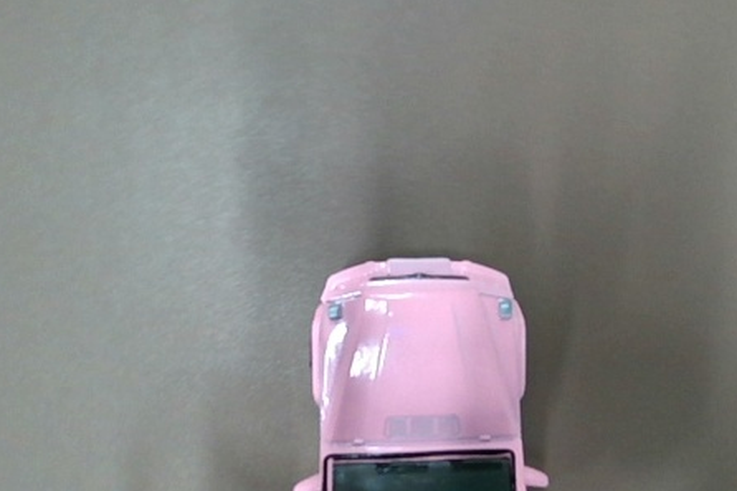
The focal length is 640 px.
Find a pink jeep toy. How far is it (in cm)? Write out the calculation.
Location: (417, 338)
Edges: (314, 395), (524, 381)
Size in pixels = sqrt((524 - 314)^2 + (395 - 381)^2) = 210 px
Actual size ≈ 4.8 cm
Depth = focal length * actual size / size in pixels = 640 * 4.8 / 210 = 14.6 cm
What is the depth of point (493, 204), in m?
0.175
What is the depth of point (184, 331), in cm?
16.7
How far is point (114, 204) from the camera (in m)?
0.162
